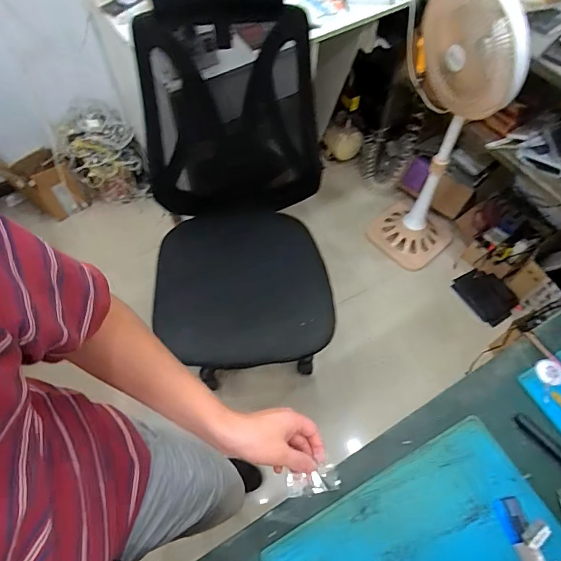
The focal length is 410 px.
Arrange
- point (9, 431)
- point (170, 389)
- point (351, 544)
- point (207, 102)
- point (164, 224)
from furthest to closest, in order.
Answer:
point (164, 224), point (207, 102), point (351, 544), point (170, 389), point (9, 431)

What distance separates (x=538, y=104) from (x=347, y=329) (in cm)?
94.4

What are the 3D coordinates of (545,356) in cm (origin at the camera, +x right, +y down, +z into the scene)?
(43.7, 12.7, 68.3)

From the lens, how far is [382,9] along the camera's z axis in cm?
131.5

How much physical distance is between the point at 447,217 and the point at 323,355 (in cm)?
79.9

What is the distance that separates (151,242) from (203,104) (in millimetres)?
739

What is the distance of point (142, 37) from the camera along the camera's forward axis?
109.0 cm

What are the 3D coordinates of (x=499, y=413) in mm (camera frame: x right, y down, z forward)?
(338, 207, 635)

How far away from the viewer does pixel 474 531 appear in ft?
1.818

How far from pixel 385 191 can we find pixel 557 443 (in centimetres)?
137.5

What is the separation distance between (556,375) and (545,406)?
6.0cm

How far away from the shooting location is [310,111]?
144.3 cm

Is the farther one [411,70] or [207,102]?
[411,70]

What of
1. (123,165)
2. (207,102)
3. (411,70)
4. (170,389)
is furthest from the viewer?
(123,165)

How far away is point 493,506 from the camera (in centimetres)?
57.0

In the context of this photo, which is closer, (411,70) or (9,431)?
(9,431)

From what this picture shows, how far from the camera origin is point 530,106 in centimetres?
129.3

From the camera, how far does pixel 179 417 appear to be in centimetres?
43.7

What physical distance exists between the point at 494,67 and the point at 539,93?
0.395 metres

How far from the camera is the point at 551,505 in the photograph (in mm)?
576

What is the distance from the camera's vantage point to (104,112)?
5.289ft

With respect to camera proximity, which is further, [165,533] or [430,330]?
[430,330]

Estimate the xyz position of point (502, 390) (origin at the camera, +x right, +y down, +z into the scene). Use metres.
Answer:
(0.348, 0.174, 0.647)
